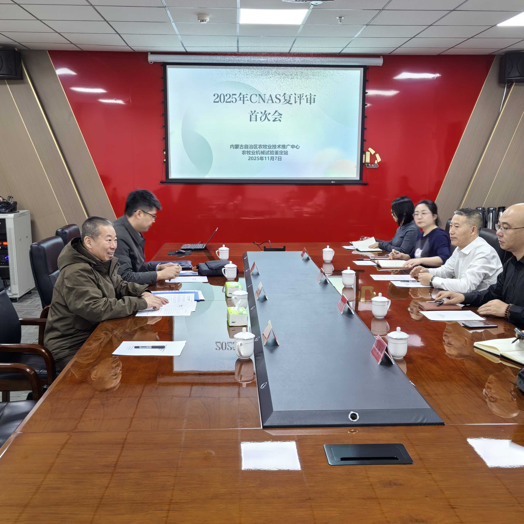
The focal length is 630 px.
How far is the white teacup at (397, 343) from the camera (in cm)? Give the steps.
Opposite edges: (398, 326), (394, 359)
True size ≈ 14.2 cm
Apparent size = √((398 - 394)² + (359 - 326)²) = 33 px
Distance = focal length · true size / apparent size = 630 · 14.2 / 33 = 271.1 cm
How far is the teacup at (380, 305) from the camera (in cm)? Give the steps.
Opposite edges: (380, 293), (380, 318)
True size ≈ 14.0 cm
Apparent size = 318 - 293 = 25 px
Distance = focal length · true size / apparent size = 630 · 14.0 / 25 = 352.8 cm
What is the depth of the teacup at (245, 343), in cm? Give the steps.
Opposite edges: (244, 331), (244, 359)
True size ≈ 12.1 cm
Apparent size = 359 - 331 = 28 px
Distance = focal length · true size / apparent size = 630 · 12.1 / 28 = 272.2 cm
